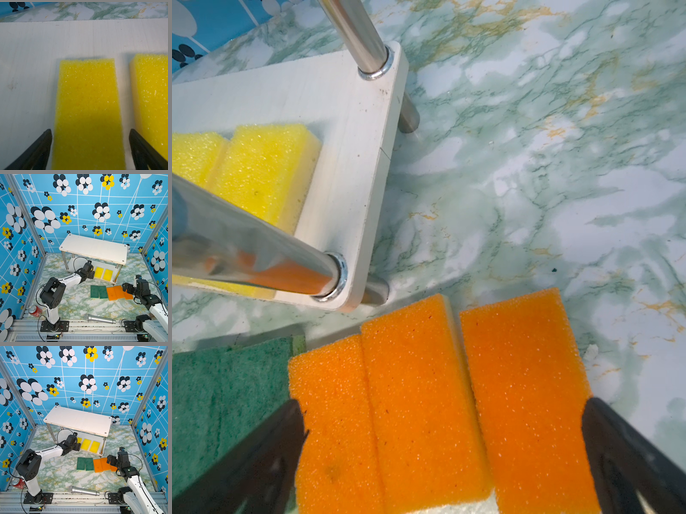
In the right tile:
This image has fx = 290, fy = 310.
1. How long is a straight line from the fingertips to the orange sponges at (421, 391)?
10.3 cm
